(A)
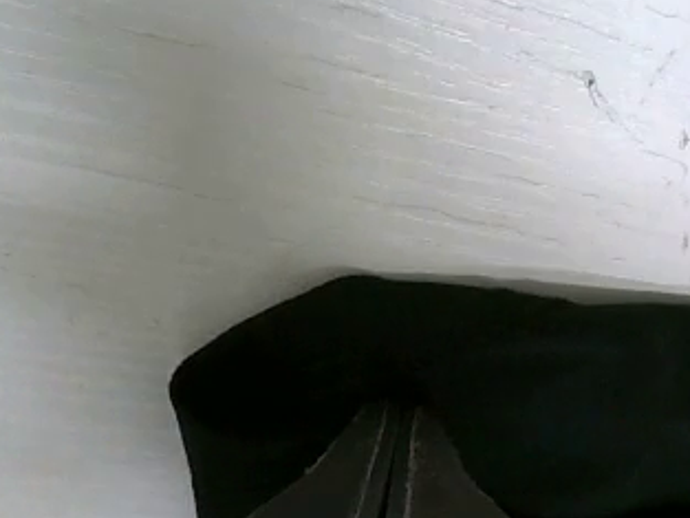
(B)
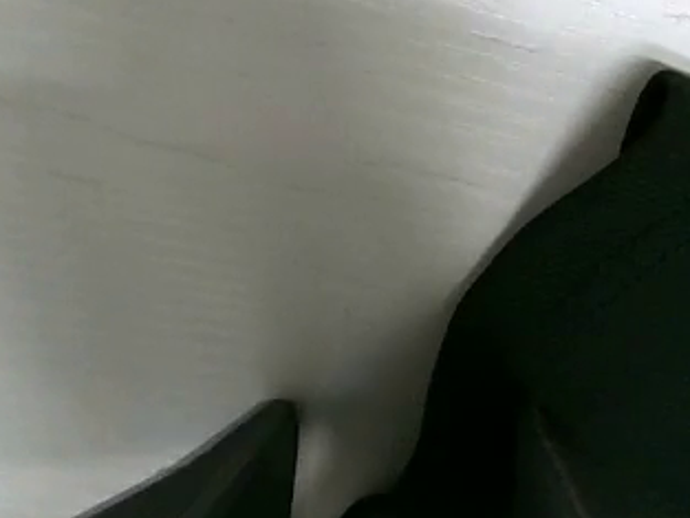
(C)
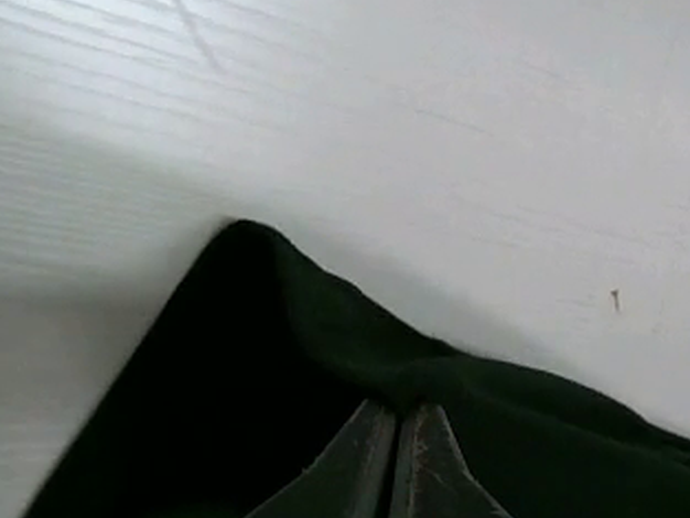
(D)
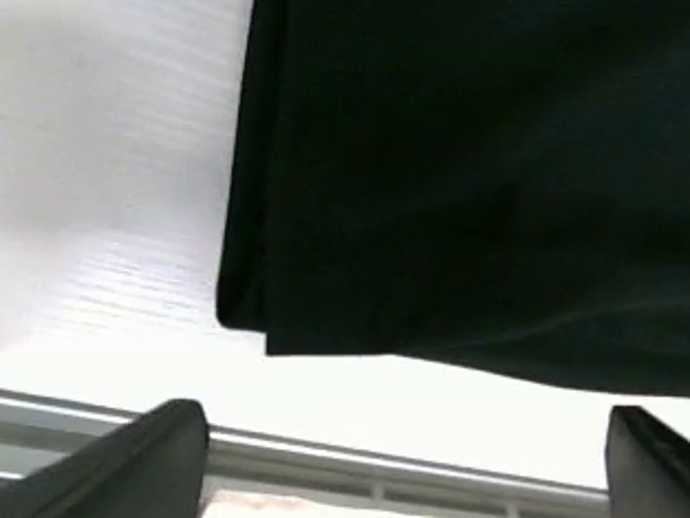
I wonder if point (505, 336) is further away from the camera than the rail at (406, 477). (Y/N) N.
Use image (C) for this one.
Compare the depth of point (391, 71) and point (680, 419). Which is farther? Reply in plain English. Point (680, 419) is further.
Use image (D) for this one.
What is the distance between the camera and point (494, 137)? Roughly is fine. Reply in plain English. Roughly 168 mm.
